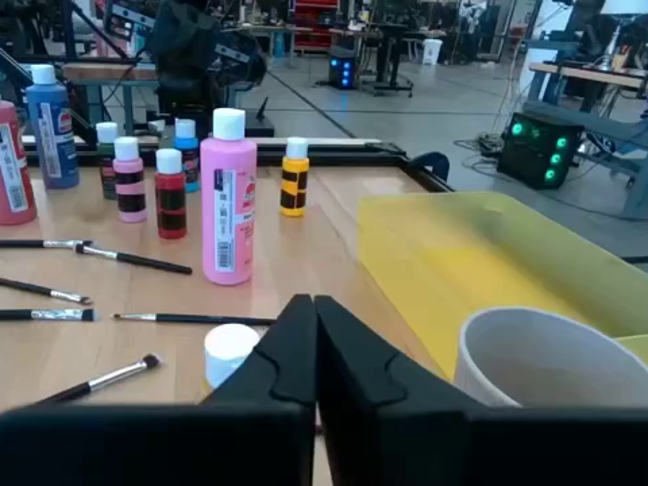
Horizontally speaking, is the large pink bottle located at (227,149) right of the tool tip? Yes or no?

No.

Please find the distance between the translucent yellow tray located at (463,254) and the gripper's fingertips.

45.0 centimetres.

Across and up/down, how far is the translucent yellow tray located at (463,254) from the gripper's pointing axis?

Right 20.8 centimetres, down 13.9 centimetres.

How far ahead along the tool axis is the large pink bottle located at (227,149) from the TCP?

27.5 centimetres.

